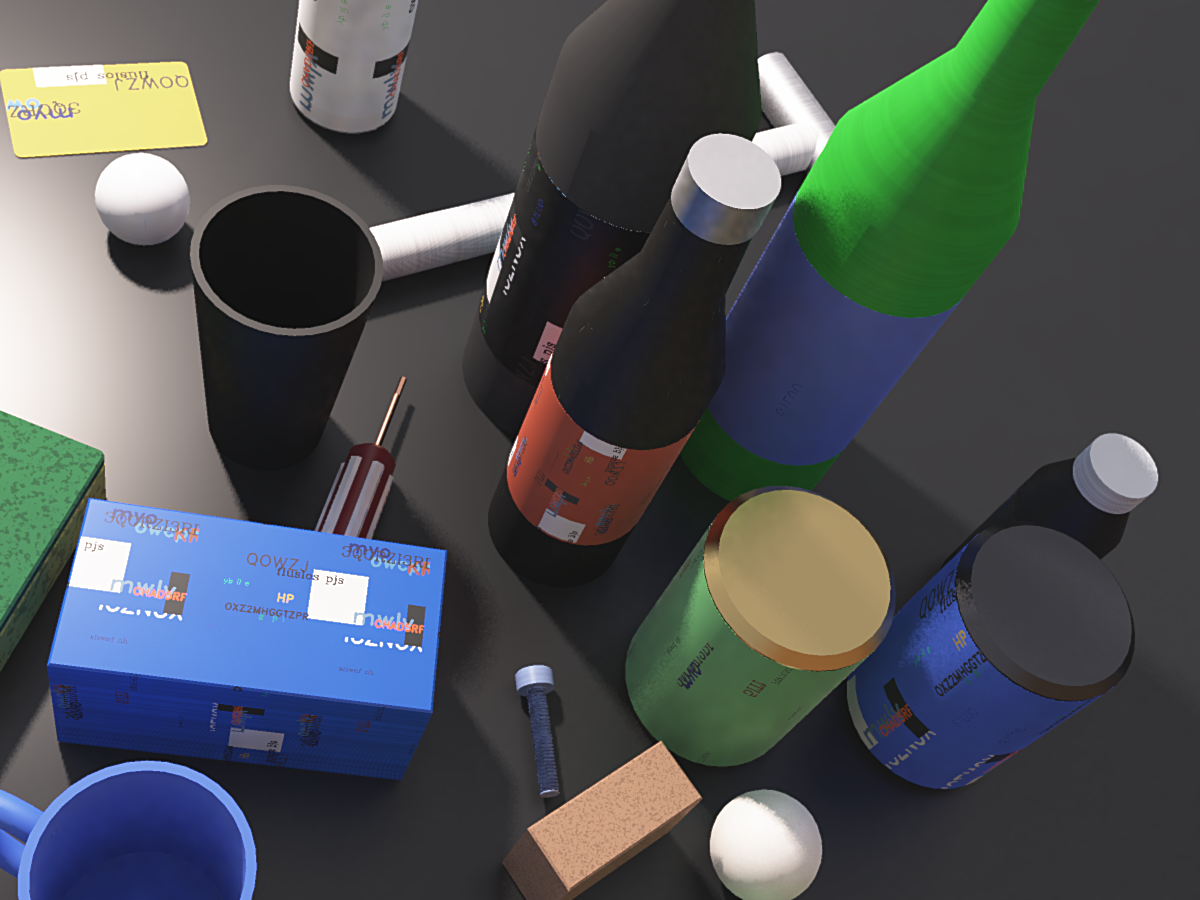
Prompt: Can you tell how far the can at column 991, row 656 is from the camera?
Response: Roughly 52.0 cm

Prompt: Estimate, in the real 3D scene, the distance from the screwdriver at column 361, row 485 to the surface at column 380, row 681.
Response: Roughly 11.8 cm

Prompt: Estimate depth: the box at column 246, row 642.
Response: Roughly 48.5 cm

